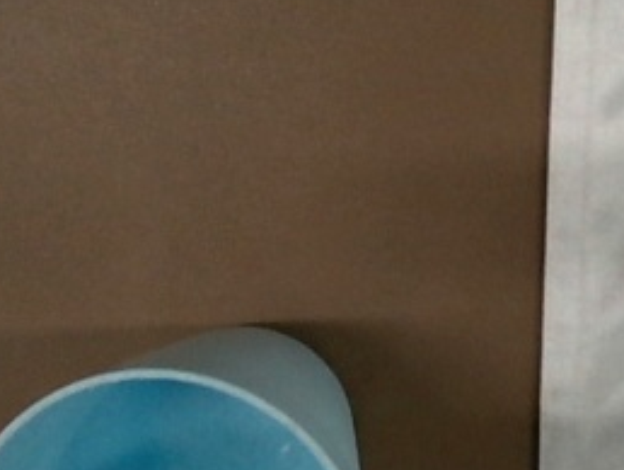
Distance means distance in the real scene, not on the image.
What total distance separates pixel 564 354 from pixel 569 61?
77mm

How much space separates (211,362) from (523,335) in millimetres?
91

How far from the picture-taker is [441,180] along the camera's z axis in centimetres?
24.3

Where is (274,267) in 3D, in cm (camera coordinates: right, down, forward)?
(-0.9, 0.9, 25.2)

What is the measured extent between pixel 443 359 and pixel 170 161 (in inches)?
3.50

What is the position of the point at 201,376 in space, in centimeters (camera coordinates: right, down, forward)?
(-2.0, 2.6, 17.8)

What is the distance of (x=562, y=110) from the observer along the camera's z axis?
23.6 cm

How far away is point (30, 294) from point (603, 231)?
15.3 cm

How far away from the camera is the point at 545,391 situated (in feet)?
0.803

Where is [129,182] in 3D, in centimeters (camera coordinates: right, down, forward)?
(-4.7, -1.4, 25.5)

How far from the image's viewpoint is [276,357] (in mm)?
223

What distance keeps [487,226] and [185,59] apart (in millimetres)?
90

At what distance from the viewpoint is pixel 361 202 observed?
247 millimetres

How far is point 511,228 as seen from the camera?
0.795ft

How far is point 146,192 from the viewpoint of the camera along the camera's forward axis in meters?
0.254

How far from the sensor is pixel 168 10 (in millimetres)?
248

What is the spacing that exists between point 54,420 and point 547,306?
0.123m

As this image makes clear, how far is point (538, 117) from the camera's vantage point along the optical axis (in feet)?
0.781
